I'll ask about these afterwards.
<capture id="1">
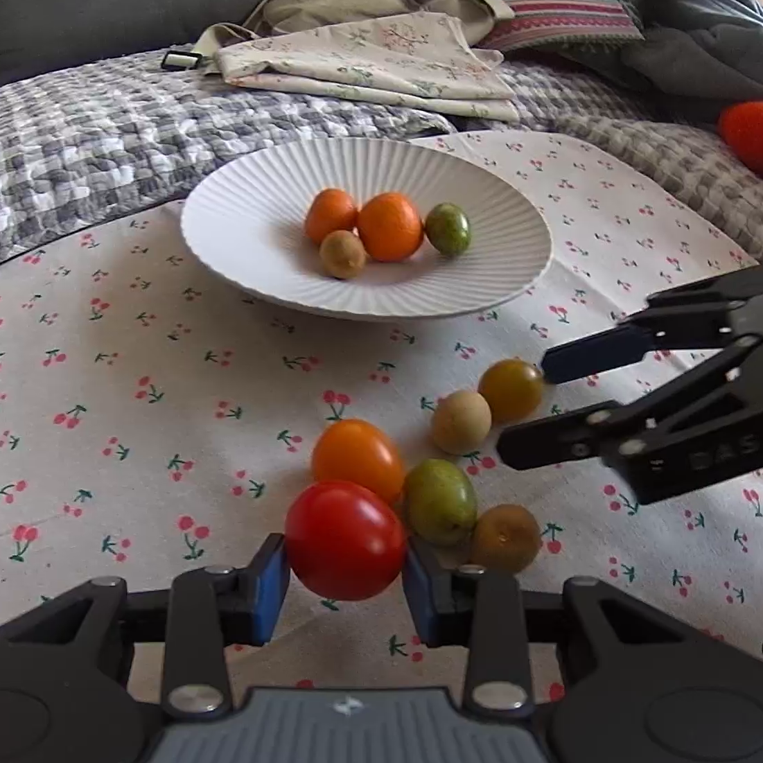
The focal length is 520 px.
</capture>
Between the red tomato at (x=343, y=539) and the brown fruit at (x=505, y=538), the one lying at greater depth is the brown fruit.
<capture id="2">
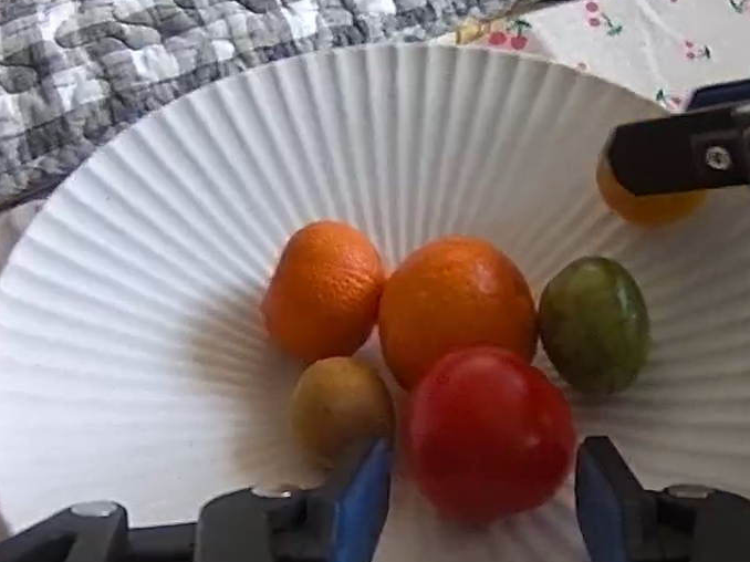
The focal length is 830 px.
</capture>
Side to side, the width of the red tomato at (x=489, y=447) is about 3.6 centimetres.
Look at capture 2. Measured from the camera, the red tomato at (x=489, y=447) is 16.3 centimetres away.
